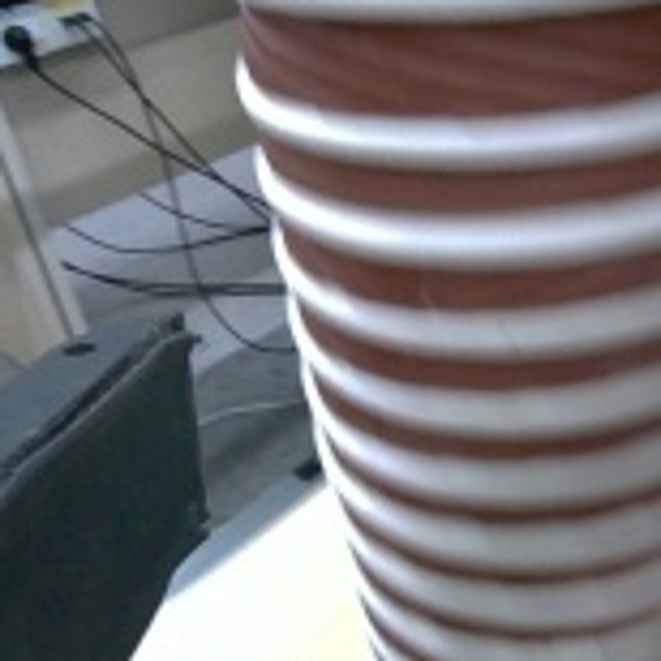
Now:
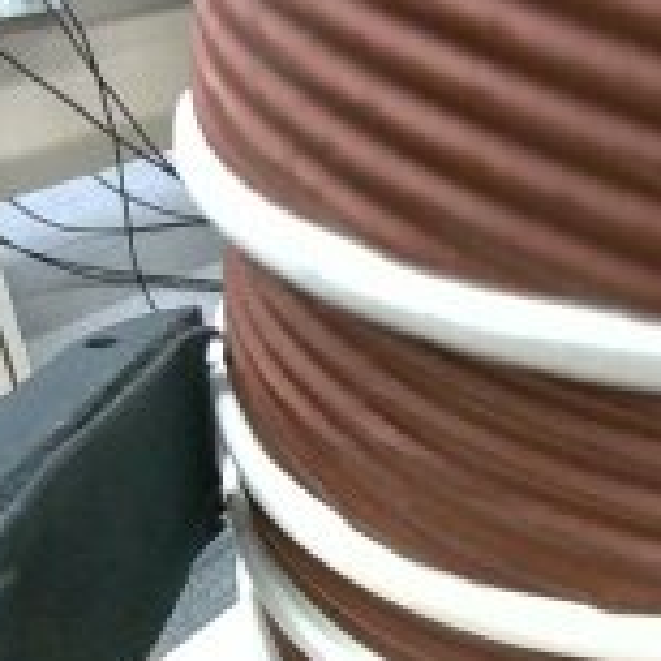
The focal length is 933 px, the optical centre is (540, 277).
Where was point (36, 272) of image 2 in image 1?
[105, 294]
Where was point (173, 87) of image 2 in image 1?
[212, 102]
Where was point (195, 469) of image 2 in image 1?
on the gripper
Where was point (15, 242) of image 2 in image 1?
[82, 268]
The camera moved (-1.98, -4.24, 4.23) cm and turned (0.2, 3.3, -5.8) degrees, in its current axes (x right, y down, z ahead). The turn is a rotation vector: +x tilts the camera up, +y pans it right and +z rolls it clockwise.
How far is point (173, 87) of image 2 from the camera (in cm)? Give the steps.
In image 1: (212, 102)
Lens distortion: small
Corrected for the turn = (212, 102) rotated by (-0.2, -3.3, 5.8) degrees = (170, 66)
Parallax in y = 66 - 87 = -21 px
Pixels from centre = 66 - 277 = -211 px
Depth = (focal length * move down - pixels from centre * move ahead) / parallax = (933 * (-4.24) - (-211) * 4.23) / (-21) = (-3955.92 - (-892.53)) / (-21) = -3063.39 / (-21) = 145.9 cm
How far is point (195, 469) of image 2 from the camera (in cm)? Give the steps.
In image 1: it moves with the camera, so can't triangulate
Depth by eye: about 8.9 cm
